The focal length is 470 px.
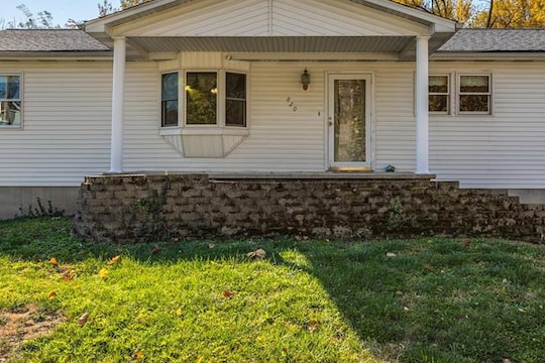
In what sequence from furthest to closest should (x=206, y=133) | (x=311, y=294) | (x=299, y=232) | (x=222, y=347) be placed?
(x=206, y=133), (x=299, y=232), (x=311, y=294), (x=222, y=347)

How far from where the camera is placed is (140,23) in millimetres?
8649

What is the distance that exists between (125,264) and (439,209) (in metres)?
4.85

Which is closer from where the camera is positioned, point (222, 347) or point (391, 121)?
point (222, 347)

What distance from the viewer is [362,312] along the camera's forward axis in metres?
4.27

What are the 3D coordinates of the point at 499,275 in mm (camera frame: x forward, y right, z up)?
(5110, 2460, -1013)

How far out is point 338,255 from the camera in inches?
235

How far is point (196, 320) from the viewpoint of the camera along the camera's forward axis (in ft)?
13.7

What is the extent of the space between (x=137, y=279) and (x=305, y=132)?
240 inches

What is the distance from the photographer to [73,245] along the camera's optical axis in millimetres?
6986

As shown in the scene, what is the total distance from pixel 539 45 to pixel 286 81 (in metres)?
5.79

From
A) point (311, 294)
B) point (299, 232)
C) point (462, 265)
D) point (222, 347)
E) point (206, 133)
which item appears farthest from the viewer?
point (206, 133)

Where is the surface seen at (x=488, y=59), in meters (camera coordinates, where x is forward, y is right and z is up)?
(10.14, 4.76, 2.69)

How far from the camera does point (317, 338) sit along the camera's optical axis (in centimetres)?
387

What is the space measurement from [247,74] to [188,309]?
689cm

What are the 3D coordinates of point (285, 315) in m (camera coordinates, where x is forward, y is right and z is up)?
(4.25, 0.12, -1.18)

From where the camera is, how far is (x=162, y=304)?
451 centimetres

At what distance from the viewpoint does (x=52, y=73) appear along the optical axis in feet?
34.9

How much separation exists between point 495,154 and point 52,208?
32.6ft

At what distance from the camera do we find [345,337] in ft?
12.7

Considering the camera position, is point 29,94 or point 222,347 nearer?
point 222,347

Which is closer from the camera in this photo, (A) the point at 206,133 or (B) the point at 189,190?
(B) the point at 189,190

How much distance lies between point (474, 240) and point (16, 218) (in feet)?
30.4
